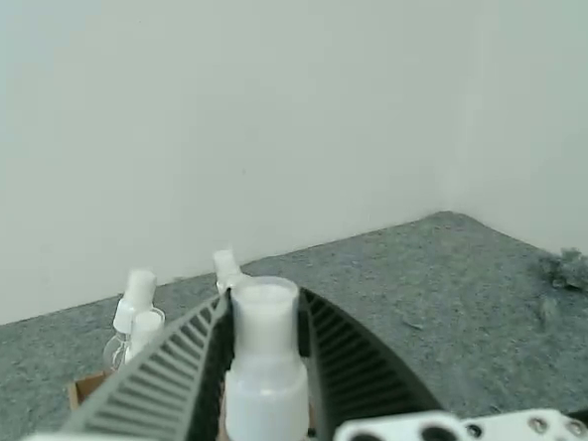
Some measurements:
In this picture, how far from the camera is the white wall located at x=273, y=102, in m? About 0.513 metres from the camera.
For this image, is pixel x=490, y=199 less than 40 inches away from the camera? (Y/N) Y.
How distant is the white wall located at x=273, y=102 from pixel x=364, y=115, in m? Close to 0.134 metres.
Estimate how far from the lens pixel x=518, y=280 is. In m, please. Pixel x=518, y=280 sits about 0.509 metres away.
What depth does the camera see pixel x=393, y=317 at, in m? 0.440 metres from the camera.
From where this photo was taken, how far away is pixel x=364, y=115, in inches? That's 23.0 inches.
